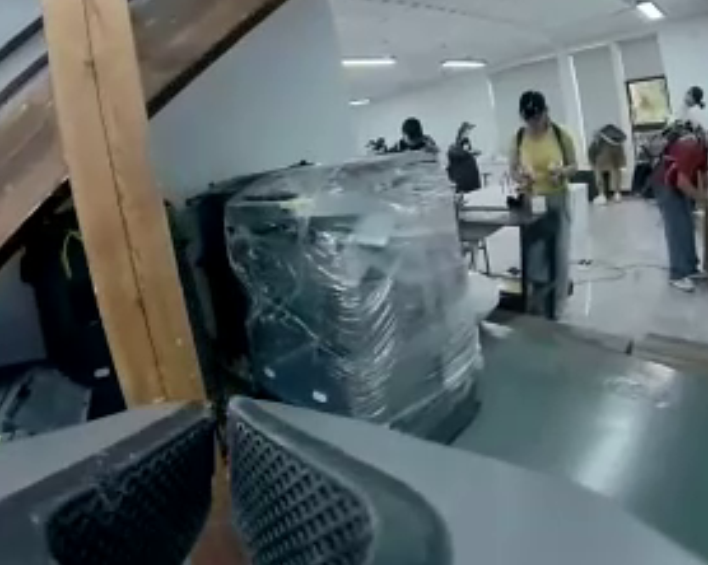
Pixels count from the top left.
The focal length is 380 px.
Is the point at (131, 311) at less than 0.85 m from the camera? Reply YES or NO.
YES.
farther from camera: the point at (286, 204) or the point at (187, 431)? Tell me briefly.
The point at (286, 204).
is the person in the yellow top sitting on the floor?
No, they're standing
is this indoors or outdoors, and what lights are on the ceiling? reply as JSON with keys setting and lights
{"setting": "indoors", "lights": "bright strip lights"}
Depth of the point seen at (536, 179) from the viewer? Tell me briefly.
Looks like 2.606 m.
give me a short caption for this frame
Plastic-wrapped stack in a busy workroom
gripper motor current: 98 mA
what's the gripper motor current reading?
The gripper motor current reads 98 mA.
